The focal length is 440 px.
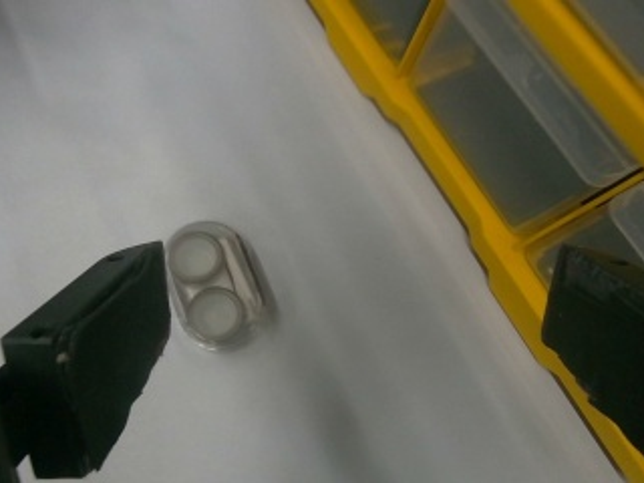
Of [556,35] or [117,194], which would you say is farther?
[117,194]

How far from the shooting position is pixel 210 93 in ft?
0.868

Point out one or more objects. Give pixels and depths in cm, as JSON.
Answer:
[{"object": "case", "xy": [214, 284], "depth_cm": 20.6}, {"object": "organizer", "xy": [498, 242], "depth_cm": 23.5}]

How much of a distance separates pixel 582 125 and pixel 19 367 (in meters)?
0.189

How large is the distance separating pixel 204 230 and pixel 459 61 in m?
0.153

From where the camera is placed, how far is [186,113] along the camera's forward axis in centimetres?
25.7

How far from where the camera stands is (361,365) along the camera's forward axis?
0.730 feet

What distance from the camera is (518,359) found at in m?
0.238

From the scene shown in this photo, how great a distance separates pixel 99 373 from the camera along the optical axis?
0.218ft

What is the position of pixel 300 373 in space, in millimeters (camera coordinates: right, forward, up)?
(-11, 216, -65)

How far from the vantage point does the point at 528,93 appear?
0.180m

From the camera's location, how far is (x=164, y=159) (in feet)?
0.798

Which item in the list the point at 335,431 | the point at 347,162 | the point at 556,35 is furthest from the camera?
the point at 347,162

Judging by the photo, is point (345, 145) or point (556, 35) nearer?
point (556, 35)

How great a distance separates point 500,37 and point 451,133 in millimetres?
67

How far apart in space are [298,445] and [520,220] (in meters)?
0.157

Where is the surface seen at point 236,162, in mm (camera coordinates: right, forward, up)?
(-49, 251, 46)

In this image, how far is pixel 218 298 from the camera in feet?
0.670
